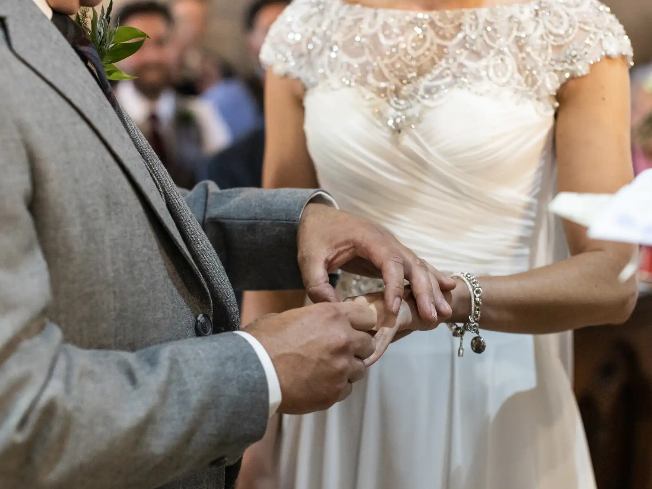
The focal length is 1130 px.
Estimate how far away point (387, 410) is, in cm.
151.9
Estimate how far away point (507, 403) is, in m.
1.51
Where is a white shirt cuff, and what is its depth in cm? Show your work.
Position in the image: (267, 371)
Edges: (246, 332), (278, 407)
Size in pixels = sqrt((278 - 246)^2 + (407 - 332)^2) = 82 px
True size ≈ 8.0 cm
Depth = focal length * true size / size in pixels = 1130 * 8.0 / 82 = 110.2 cm
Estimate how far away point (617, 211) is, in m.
0.98
